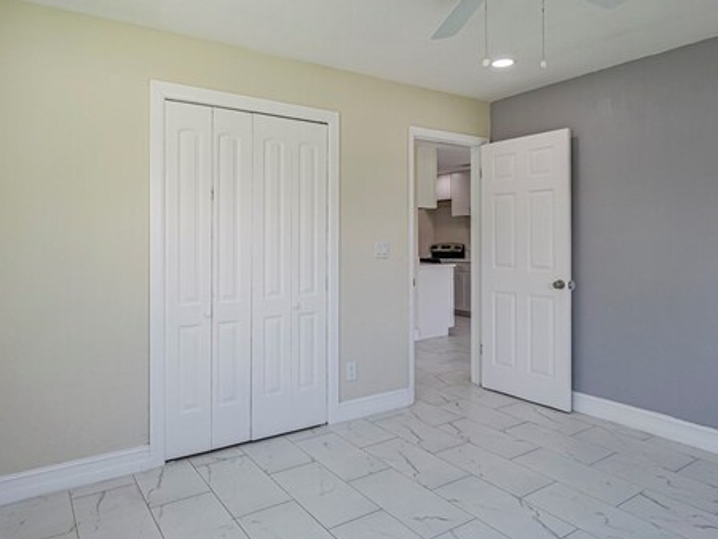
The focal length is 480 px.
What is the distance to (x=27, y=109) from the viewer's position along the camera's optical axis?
2367 millimetres

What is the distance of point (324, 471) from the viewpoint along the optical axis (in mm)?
2797

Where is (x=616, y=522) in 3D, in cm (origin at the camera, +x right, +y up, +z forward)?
(118, -116, 232)

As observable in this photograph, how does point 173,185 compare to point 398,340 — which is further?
point 398,340

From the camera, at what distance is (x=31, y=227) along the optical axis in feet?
7.89

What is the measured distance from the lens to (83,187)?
2.52 meters

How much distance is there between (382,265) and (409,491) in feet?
5.35

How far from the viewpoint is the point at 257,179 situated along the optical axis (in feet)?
10.1

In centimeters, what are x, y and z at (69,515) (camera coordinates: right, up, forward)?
(-137, -116, 232)

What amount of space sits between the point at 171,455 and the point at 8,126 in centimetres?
199

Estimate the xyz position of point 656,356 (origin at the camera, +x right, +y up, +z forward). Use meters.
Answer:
(1.98, -0.57, 3.32)

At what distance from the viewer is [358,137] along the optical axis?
351 cm

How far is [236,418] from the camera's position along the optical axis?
308cm

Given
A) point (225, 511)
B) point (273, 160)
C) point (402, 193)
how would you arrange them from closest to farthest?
point (225, 511)
point (273, 160)
point (402, 193)

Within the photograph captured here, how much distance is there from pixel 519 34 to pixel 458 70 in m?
0.67

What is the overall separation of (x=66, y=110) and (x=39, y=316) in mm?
1082

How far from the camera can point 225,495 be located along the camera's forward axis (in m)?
2.52

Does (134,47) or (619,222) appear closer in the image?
(134,47)

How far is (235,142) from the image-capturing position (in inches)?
117

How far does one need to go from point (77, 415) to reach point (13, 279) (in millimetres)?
784

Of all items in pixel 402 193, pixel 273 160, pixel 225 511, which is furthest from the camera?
pixel 402 193

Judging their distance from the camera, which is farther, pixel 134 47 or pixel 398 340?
pixel 398 340

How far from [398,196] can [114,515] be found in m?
2.68
